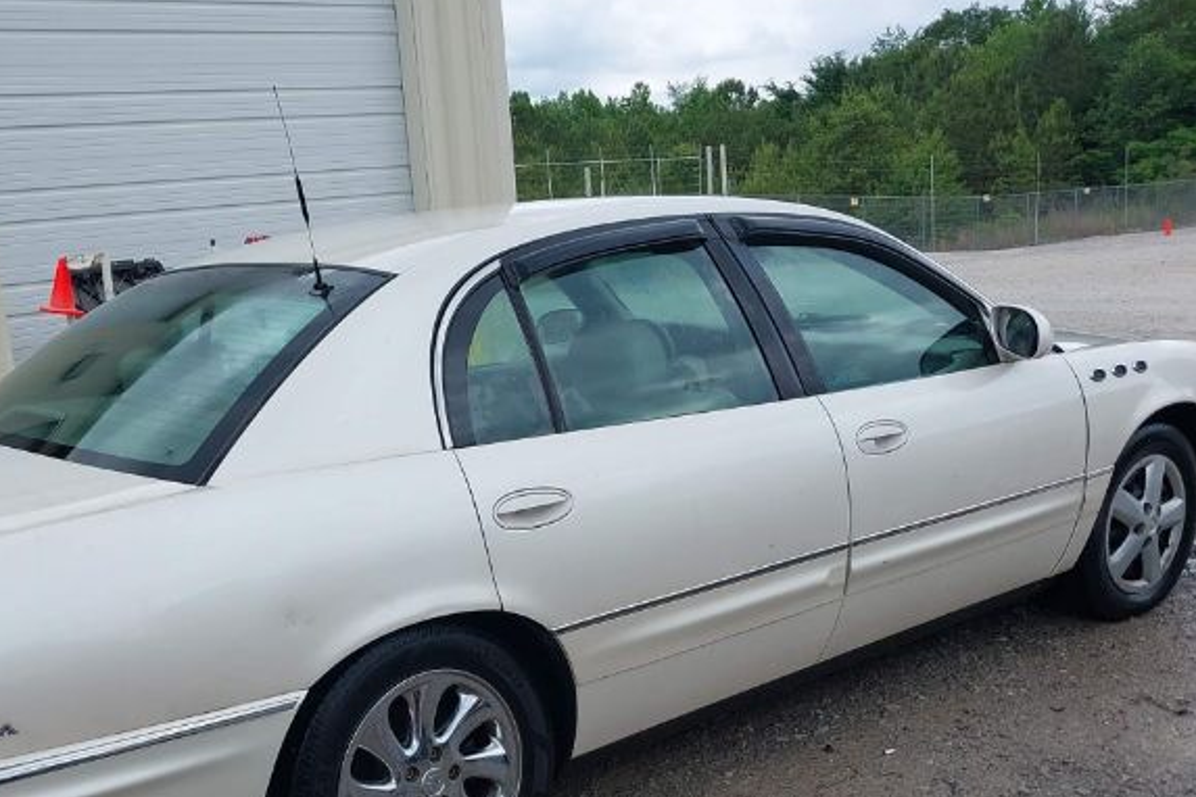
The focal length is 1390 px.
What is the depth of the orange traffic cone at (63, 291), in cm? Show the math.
Edge pixels: (60, 255), (79, 317)
Real size ≈ 34.8 cm
Apparent size = √((79 − 60)² + (317 − 255)²) = 65 px
Distance = focal length × real size ÷ apparent size = 1390 × 34.8 ÷ 65 = 744.2 cm
